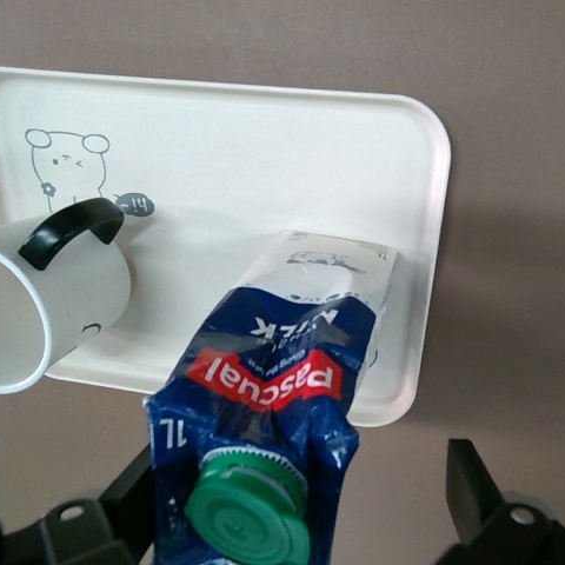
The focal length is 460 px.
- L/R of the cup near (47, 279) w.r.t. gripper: left
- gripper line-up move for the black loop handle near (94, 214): left: 132 mm and up: 88 mm
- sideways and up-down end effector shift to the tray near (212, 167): left: 73 mm and up: 118 mm
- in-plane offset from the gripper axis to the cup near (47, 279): left: 150 mm and up: 53 mm
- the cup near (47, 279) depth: 243 mm
